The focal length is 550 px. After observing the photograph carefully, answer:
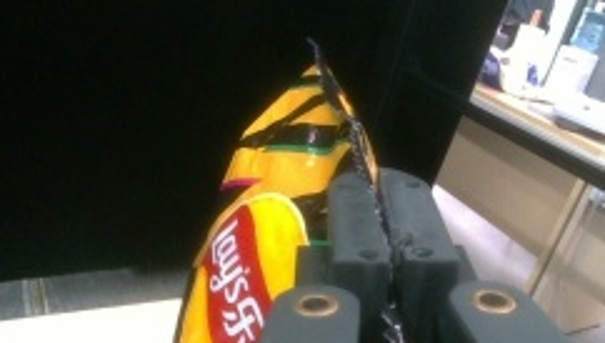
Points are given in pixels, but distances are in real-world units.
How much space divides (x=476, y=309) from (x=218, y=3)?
1.318m

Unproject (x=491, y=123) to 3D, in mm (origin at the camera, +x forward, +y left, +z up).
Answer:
(1333, -469, 118)

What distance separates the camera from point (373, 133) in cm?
155.9

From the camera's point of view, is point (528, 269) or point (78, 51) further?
point (528, 269)

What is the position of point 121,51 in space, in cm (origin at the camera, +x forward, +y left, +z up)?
(125.1, 40.9, 27.1)

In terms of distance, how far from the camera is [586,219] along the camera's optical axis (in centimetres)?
162.8

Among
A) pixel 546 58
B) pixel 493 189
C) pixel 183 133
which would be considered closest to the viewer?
pixel 183 133

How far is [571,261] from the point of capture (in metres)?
1.676

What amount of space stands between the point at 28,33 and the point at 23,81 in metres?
0.104

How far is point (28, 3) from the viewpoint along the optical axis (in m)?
1.121

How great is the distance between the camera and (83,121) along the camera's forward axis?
4.222 ft

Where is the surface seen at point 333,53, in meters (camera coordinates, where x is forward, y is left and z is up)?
(1.507, -0.088, 0.324)

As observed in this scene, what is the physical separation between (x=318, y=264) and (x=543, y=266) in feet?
6.078

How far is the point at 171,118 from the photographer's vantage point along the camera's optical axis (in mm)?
1382

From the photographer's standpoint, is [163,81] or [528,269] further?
[528,269]

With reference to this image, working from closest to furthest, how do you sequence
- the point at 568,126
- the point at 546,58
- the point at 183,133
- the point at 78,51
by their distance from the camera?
1. the point at 78,51
2. the point at 183,133
3. the point at 568,126
4. the point at 546,58

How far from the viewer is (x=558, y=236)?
169.1 cm

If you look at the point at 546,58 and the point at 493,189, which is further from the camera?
the point at 546,58

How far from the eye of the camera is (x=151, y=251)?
156.3 cm

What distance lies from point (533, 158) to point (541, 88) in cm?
51.3

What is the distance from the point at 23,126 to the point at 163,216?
0.432 metres

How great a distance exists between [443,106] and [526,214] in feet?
2.000

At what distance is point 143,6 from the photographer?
1226 mm
